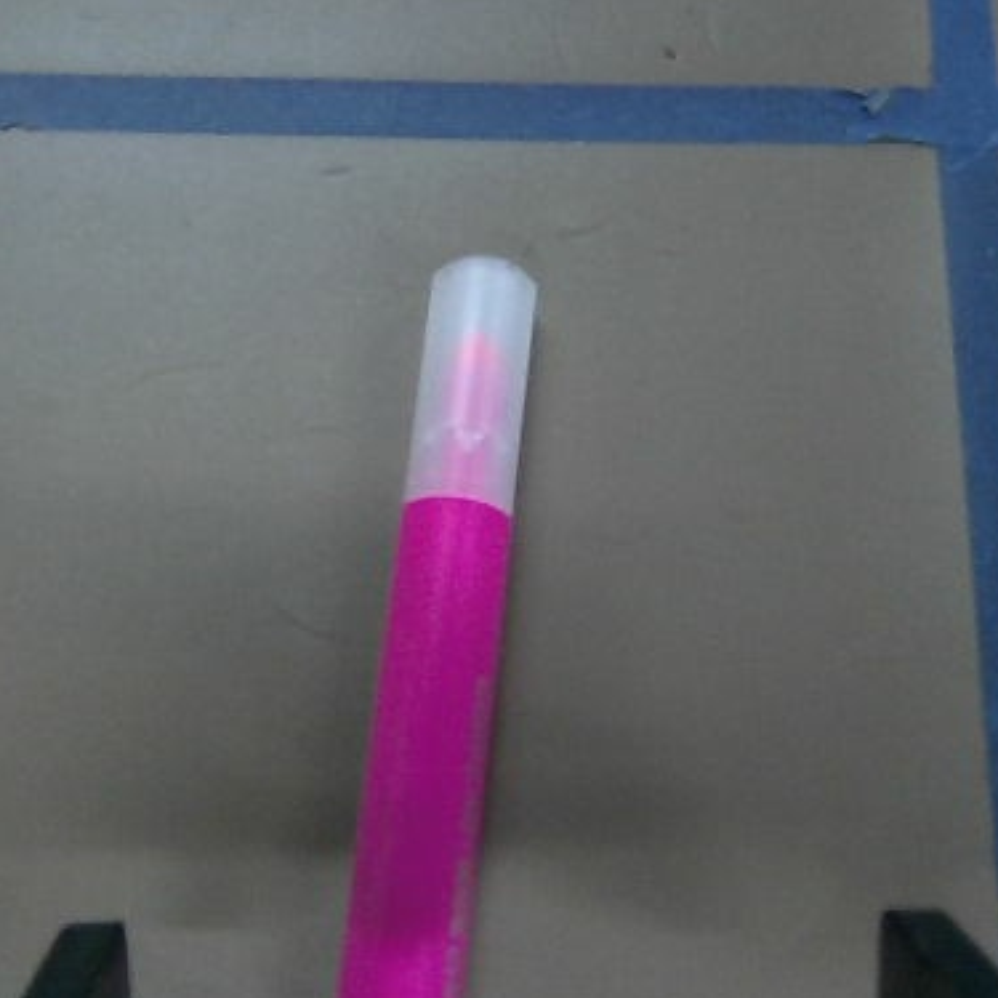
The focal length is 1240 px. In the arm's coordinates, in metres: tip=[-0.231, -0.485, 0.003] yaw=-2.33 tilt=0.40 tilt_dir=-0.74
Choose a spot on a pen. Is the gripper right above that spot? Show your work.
Pen: pixel (427, 781)
Where the gripper would land: (494, 946)
Gap right in the image ≈ -0.008 m
Gap up in the image ≈ 0.020 m
Image right, in the arm's axes = (cos(yaw), sin(yaw)) = (cos(-2.33), sin(-2.33)) = (-0.688, -0.725)
Image up, in the arm's axes = (-sin(yaw), cos(yaw)) = (0.725, -0.688)
Move = gap right × image right + gap up × image up = -0.008 × (-0.688, -0.725) + 0.020 × (0.725, -0.688) = (0.020, -0.008) m
Target = tip + move = (-0.231, -0.485) + (0.020, -0.008) = (-0.211, -0.493) m
Distance to move = √(0.020² + (-0.008)²) = 0.022 m
Lined up (within 0.02 m)? 0.022 ≥ 0.02, so no
